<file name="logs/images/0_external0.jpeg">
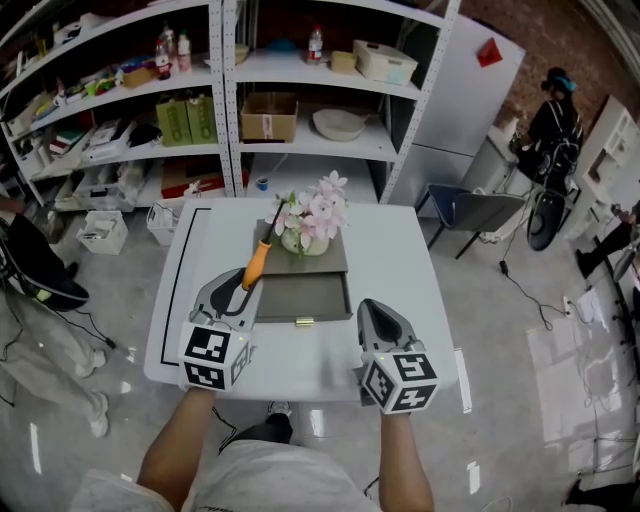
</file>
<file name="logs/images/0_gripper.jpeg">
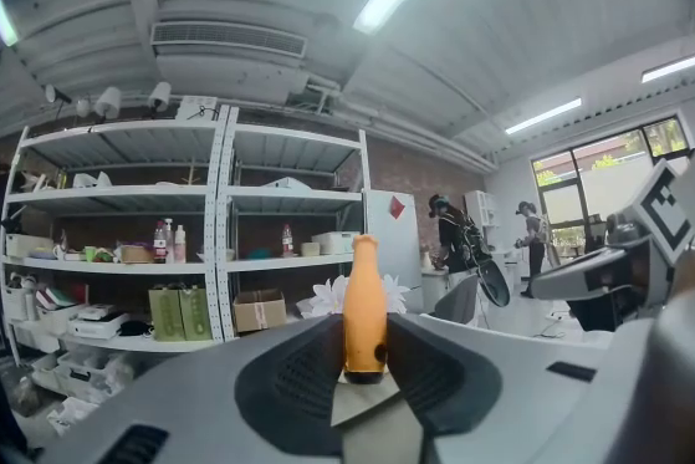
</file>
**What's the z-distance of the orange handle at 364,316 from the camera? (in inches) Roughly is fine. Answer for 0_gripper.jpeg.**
approximately 4 inches

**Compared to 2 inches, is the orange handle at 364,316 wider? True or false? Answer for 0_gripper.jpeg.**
false

